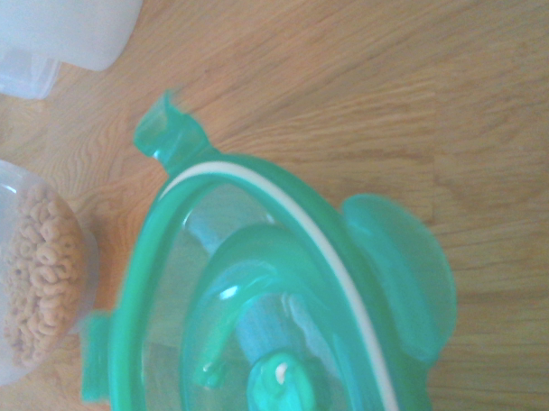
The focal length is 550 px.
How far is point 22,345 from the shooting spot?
1.112ft

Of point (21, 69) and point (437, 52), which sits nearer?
point (437, 52)

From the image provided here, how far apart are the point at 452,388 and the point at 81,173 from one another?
0.341 metres

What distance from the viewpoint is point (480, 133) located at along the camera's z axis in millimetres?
159

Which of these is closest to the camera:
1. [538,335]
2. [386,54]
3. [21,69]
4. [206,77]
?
[538,335]

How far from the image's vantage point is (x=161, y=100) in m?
0.328

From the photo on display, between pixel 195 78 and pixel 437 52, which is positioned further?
pixel 195 78

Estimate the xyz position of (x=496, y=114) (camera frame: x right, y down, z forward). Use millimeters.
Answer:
(63, -26, 156)

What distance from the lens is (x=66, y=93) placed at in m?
0.478

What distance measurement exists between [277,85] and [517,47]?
11.0cm

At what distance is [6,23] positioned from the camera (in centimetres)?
33.9

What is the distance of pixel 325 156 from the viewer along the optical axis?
21.1cm

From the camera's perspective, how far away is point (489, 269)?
0.154 meters

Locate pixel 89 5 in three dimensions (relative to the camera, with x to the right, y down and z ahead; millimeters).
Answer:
(-120, -130, 359)

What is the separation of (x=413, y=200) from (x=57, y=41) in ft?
0.961

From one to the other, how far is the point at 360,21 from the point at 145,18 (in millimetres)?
203

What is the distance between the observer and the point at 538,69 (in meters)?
0.147

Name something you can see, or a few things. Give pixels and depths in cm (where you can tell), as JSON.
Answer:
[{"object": "lid", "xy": [267, 330]}, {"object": "food container", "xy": [26, 286], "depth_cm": 34.1}]
